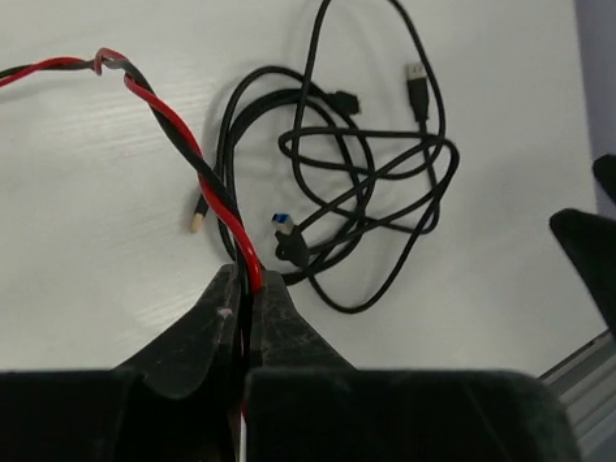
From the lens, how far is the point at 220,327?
96 millimetres

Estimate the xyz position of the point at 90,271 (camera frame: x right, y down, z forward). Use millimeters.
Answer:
(-130, 24, 296)

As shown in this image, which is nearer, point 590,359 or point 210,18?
point 210,18

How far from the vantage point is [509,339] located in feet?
1.72

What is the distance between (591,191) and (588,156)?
0.04 metres

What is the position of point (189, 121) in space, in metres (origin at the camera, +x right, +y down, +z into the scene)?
(-0.077, -0.070, 0.322)

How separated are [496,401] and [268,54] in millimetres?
346

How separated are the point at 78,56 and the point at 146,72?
40 millimetres

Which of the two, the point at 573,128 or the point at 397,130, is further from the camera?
the point at 573,128

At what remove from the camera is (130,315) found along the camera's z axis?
311 millimetres

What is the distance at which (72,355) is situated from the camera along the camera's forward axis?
0.961 ft

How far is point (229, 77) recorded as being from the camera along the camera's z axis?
33.6 cm

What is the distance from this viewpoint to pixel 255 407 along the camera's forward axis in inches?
1.30

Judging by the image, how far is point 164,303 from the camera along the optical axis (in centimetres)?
32.2

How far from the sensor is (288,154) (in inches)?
13.82

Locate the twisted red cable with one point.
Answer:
[177, 125]

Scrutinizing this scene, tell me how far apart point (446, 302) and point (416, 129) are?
15.7cm
